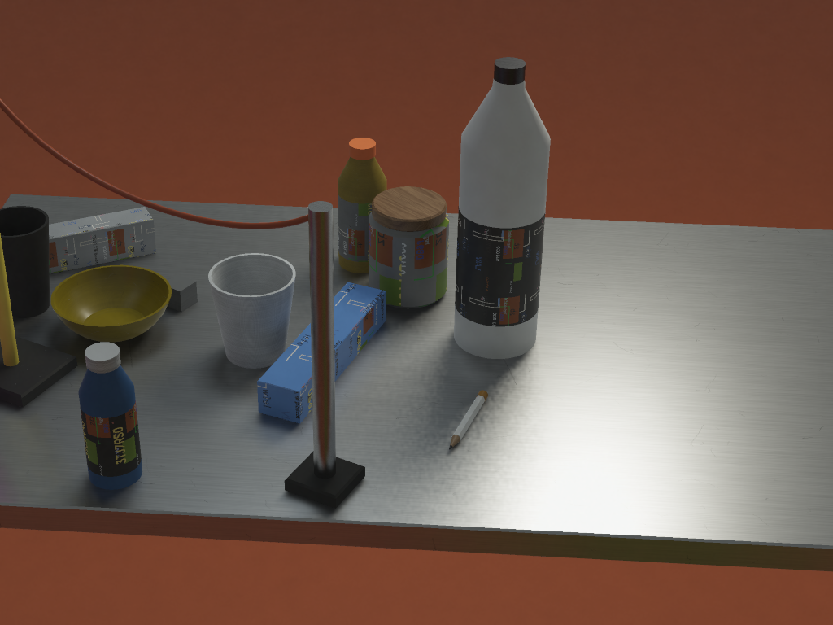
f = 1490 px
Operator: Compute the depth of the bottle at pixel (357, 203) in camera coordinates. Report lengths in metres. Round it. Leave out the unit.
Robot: 1.6
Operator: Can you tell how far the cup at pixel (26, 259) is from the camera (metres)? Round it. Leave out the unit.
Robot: 1.6
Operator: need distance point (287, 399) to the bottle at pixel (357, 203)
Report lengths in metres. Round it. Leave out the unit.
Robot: 0.3
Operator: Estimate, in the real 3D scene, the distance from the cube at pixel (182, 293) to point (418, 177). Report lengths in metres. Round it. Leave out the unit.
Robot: 2.2
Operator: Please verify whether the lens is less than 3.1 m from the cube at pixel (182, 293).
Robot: yep
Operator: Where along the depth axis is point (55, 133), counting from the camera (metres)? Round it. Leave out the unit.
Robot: 4.0
